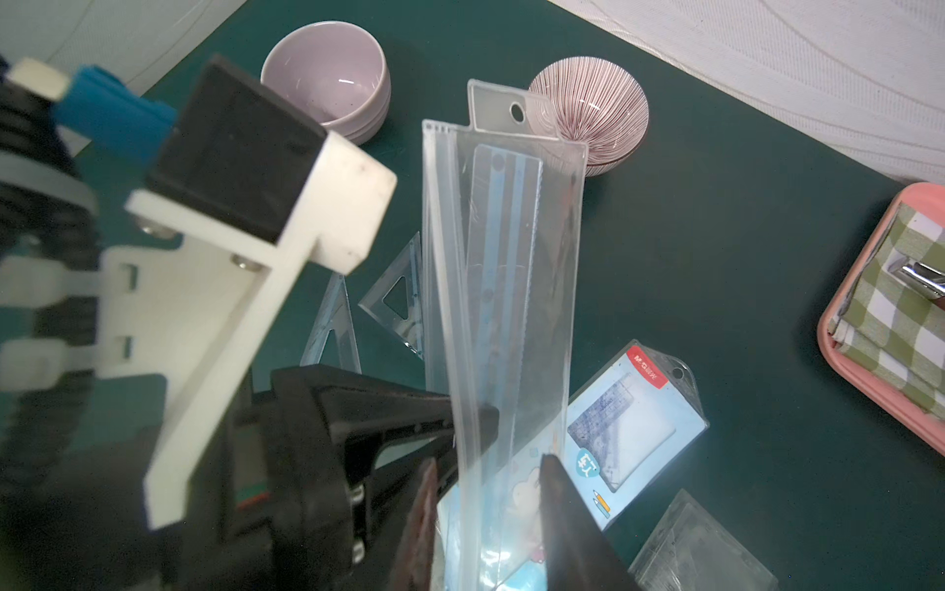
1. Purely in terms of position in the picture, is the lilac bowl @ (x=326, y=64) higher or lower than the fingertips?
Higher.
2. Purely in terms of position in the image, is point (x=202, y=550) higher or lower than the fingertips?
Lower.
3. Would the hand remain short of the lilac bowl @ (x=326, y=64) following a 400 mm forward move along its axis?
No.
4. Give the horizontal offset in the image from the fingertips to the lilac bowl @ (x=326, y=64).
0.164 m to the left.
